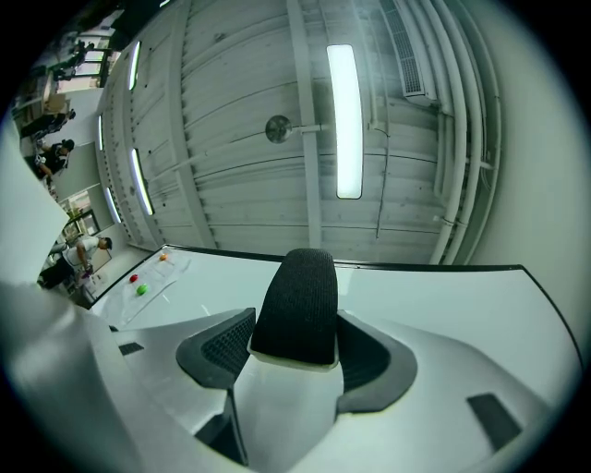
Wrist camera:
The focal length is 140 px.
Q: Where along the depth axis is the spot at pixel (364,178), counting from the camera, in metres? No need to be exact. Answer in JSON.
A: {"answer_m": 1.2}
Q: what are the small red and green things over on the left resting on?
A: a white table
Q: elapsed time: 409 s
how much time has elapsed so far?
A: 409 seconds have elapsed so far.
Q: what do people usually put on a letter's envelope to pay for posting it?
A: a postage stamp
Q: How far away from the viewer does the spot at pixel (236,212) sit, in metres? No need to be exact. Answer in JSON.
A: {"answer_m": 1.7}
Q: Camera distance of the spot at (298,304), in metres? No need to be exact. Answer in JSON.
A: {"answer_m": 0.1}
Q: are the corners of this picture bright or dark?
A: dark, from the round fisheye view
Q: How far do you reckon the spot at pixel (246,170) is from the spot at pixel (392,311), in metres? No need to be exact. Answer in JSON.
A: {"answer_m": 1.7}
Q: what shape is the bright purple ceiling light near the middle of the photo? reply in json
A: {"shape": "long rectangle", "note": "the light is white, not purple"}
